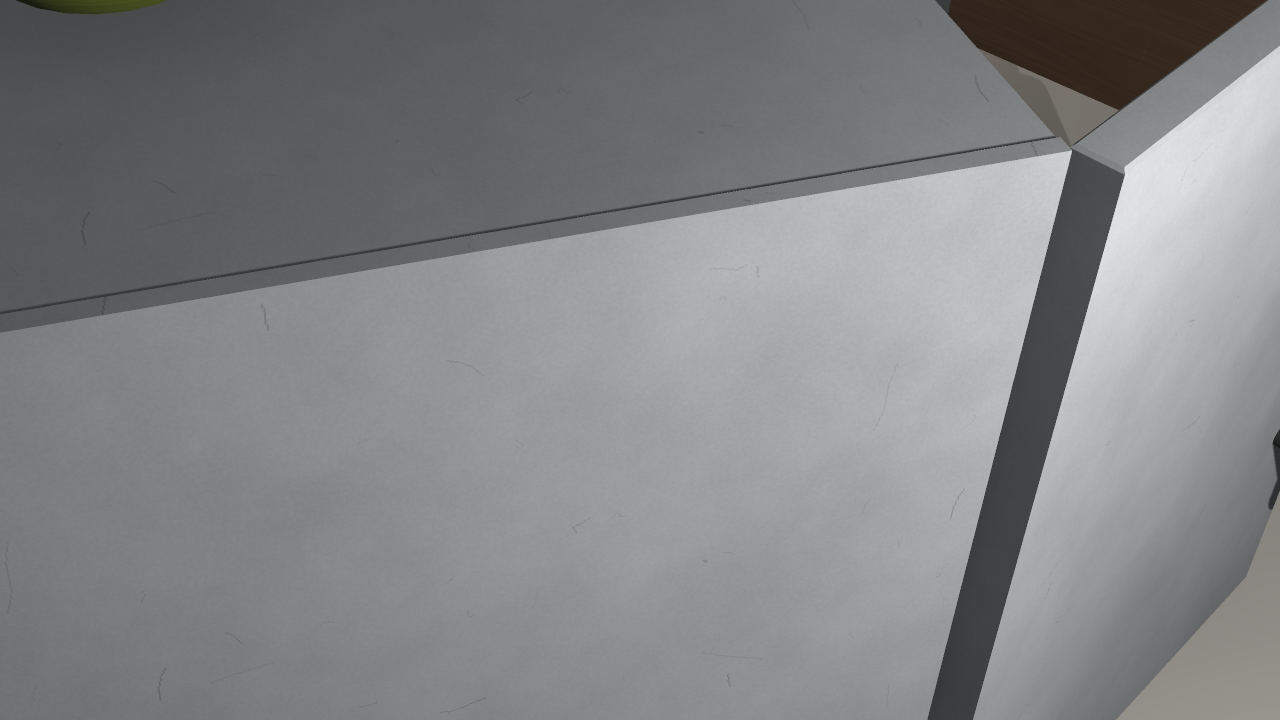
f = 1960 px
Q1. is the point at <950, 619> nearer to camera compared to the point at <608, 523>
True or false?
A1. false

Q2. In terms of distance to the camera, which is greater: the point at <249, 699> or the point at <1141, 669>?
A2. the point at <1141, 669>

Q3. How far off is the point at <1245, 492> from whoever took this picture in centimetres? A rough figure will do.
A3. 67cm

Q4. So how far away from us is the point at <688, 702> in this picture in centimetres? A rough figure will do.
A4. 50cm

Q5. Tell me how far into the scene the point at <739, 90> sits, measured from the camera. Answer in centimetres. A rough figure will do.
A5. 43cm

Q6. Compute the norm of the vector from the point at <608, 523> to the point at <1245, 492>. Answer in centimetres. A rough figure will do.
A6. 31cm

